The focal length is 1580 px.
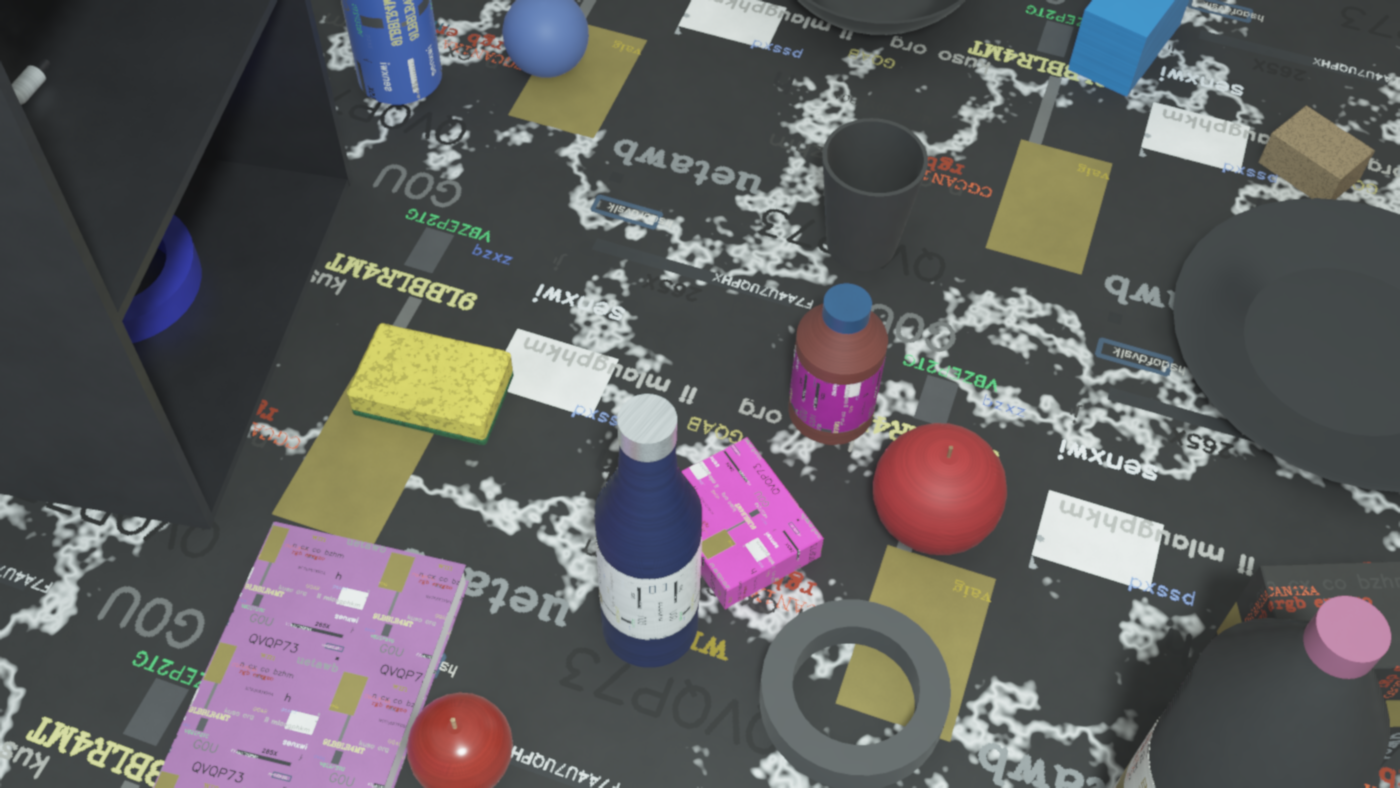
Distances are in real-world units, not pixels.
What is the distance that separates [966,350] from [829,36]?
326mm

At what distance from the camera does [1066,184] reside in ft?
3.939

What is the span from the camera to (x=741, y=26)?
4.239 feet

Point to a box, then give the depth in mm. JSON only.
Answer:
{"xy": [1316, 155], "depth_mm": 1177}

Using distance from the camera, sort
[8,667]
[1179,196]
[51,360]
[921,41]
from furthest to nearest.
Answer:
[921,41] > [1179,196] > [8,667] > [51,360]

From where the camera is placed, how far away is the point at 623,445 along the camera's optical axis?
2.620 feet

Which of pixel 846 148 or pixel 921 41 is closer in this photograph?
pixel 846 148

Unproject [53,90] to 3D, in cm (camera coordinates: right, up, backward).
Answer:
(-38.2, 17.9, -93.2)

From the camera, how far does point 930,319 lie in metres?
1.125

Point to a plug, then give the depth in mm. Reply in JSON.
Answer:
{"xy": [30, 80], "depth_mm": 922}

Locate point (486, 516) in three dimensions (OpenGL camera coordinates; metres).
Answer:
(-0.139, -0.080, -1.026)

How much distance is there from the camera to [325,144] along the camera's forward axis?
3.776 feet

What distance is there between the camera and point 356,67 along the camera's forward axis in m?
1.218

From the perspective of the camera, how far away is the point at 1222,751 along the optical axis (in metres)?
0.696

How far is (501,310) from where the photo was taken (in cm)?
112.2

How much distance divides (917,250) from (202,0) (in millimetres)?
521

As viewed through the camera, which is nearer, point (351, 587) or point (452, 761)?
point (452, 761)

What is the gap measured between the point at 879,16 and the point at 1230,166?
1.000 ft

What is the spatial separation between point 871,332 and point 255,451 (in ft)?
1.362
